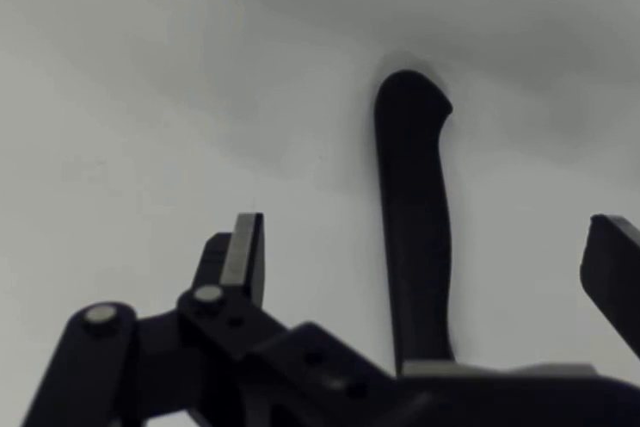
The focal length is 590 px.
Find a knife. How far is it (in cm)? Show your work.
Location: (415, 214)
Opposite edges: (382, 222), (449, 221)
Span in pixels = √((449 - 382)² + (222 - 221)²) = 67 px
True span ≈ 2.1 cm
Distance = focal length × true span / span in pixels = 590 × 2.1 / 67 = 18.5 cm
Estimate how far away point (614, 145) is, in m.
0.192
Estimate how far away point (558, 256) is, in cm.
19.4
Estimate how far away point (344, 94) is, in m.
0.187
